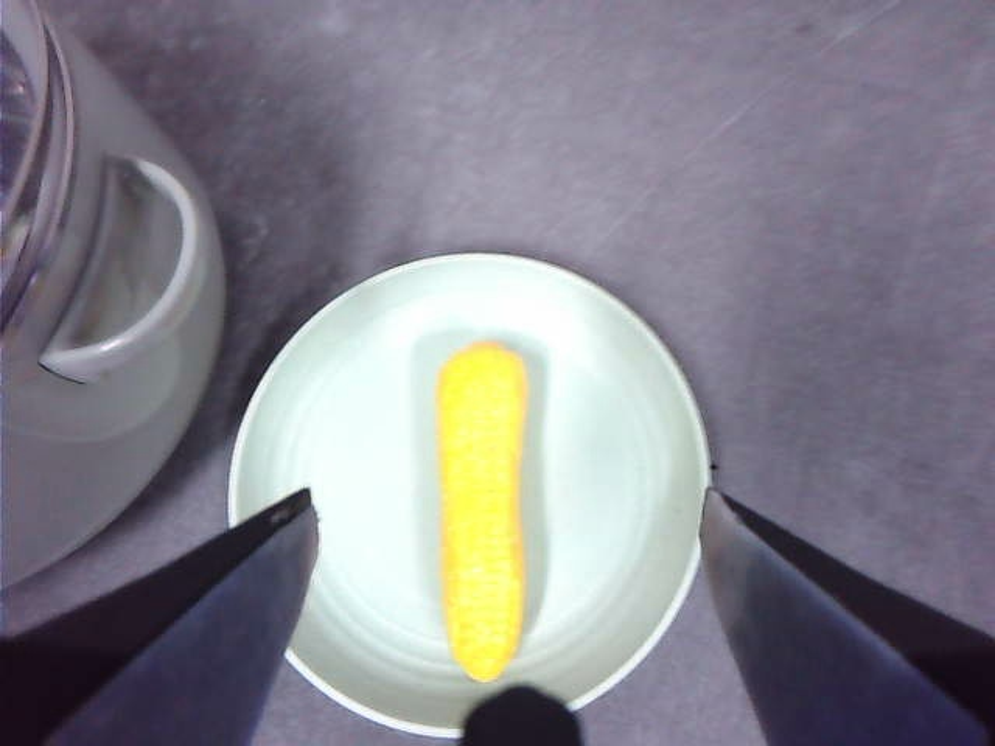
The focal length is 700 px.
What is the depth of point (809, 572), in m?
0.099
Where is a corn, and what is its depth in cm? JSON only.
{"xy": [482, 381], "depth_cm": 29.1}
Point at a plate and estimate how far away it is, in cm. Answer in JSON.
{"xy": [339, 418], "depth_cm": 32.3}
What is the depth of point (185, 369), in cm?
28.5
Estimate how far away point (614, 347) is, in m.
0.321
